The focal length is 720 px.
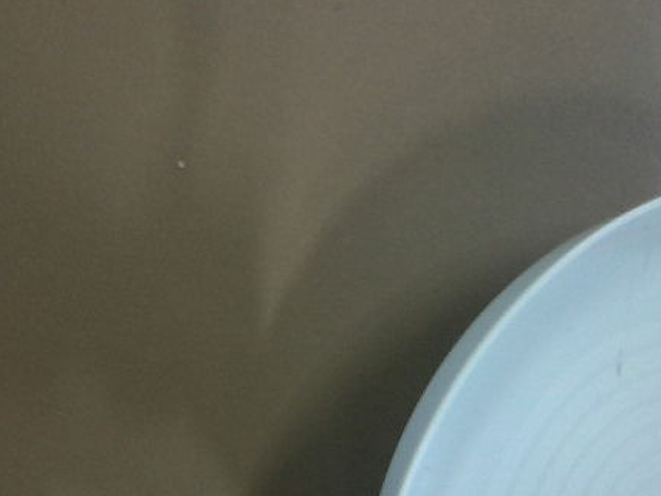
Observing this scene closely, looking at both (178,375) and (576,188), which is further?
(576,188)

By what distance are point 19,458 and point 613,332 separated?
140mm

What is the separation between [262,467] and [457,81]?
0.104 metres

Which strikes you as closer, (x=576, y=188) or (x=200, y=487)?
(x=200, y=487)

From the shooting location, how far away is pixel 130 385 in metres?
0.157

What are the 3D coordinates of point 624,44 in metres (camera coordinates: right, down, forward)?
(0.077, -0.054, 0.191)

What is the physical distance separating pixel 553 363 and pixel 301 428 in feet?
0.204

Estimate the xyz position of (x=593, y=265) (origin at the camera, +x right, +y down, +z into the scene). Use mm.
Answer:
(61, 4, 169)

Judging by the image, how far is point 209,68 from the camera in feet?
0.506

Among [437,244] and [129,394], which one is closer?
[129,394]

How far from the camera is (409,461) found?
5.88 inches

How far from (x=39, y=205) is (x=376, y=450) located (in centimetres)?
9.9

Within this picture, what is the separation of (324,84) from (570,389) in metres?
0.095

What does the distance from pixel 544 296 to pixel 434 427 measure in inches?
1.63

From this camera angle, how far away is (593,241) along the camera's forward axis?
163 millimetres

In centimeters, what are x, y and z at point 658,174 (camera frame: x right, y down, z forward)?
(9.1, -2.0, 20.1)

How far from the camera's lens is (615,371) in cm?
18.1

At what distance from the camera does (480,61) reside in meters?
0.177

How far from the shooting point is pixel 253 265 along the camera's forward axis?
6.43 inches

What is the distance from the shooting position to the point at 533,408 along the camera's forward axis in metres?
0.174

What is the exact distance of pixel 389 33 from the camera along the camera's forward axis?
0.549 feet
